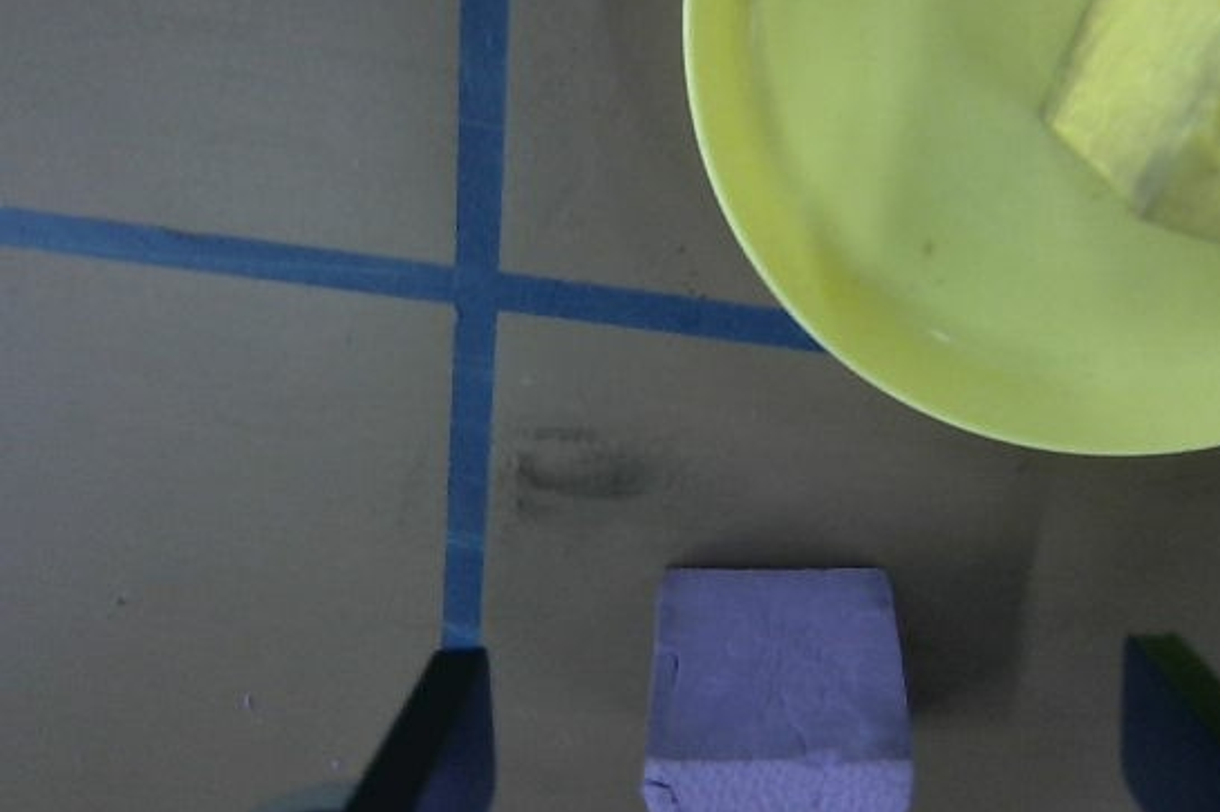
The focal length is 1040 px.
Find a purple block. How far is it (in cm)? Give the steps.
Position in the image: (777, 681)
Endpoints: (652, 692), (903, 692)
Span in the image = 903 - 652 = 251 px
True span ≈ 5.6 cm
Depth = focal length * true span / span in the image = 1040 * 5.6 / 251 = 23.2 cm
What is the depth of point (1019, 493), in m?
0.260
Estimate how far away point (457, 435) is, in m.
0.259
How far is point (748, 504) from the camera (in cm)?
26.4
